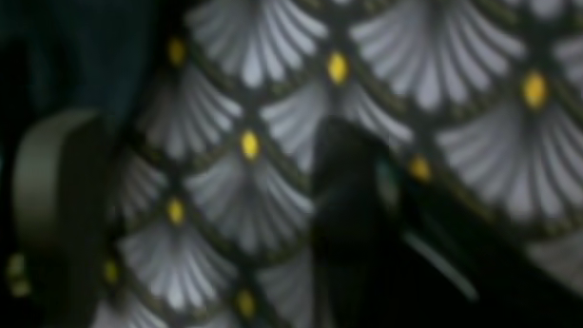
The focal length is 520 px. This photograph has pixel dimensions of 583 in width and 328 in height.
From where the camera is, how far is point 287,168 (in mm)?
124

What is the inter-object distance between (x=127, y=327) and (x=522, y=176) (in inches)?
4.05

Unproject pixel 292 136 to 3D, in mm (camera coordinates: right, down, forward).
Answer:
(0, -6, 123)

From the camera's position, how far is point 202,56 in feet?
0.409

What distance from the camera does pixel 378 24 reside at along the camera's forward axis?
0.117 meters

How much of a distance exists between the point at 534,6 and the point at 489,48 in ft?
0.035

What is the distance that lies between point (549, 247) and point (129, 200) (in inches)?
3.80

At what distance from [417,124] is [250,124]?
3.7 centimetres

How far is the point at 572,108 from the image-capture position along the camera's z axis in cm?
11.4

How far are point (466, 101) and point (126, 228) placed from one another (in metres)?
0.086

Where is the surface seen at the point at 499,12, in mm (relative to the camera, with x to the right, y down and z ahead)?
(41, -30, 113)

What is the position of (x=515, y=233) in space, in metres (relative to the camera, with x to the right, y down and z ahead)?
(0.046, 0.015, 0.118)

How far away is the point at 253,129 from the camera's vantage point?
0.124 metres

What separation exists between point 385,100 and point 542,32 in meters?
0.032

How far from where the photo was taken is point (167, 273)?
0.133m

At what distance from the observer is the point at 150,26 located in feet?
0.403

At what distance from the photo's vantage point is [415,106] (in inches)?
4.65

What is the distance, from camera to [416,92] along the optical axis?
118 millimetres
